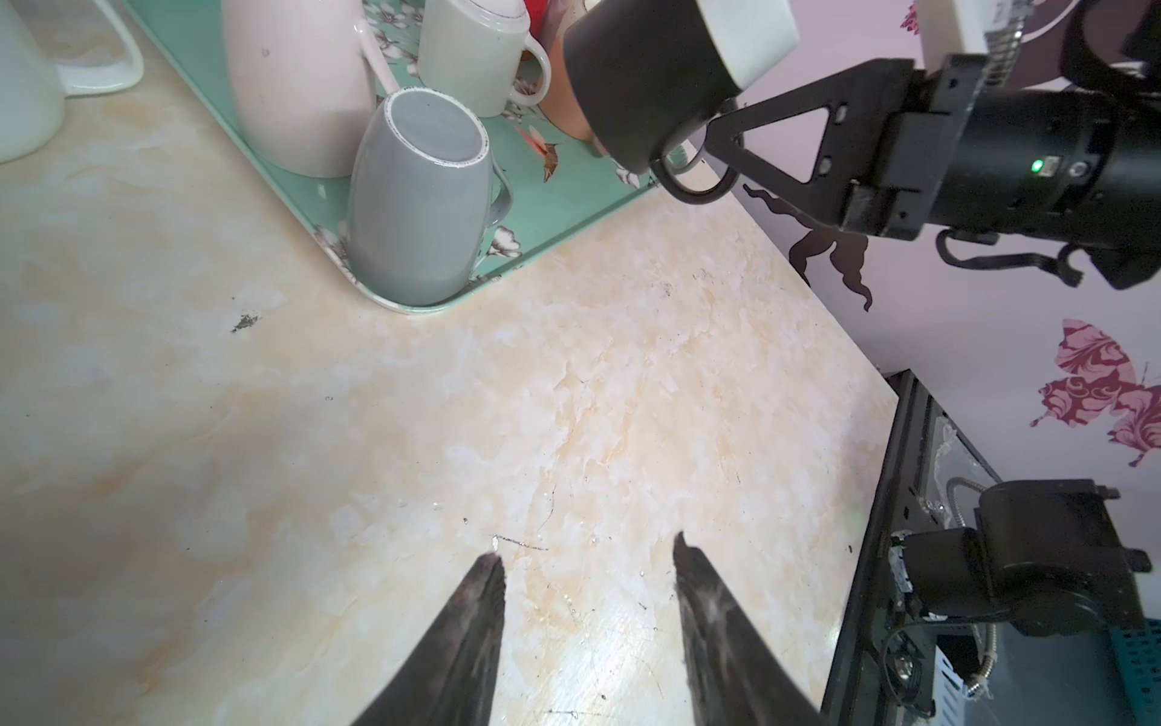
If the gripper traveled in a straight line from the camera to each object, which trip would be longer, the white mug at <473, 39> or the grey mug at <421, 213>?
The white mug.
If you pan a magnifier upward starting at the photo's bottom edge, which of the white mug at <473, 39> or the grey mug at <421, 213> does it pass over first?
The grey mug.
Which statement about distance from the camera is false: the white mug at <473, 39> is nearer or the grey mug at <421, 213> is nearer?
The white mug is nearer.
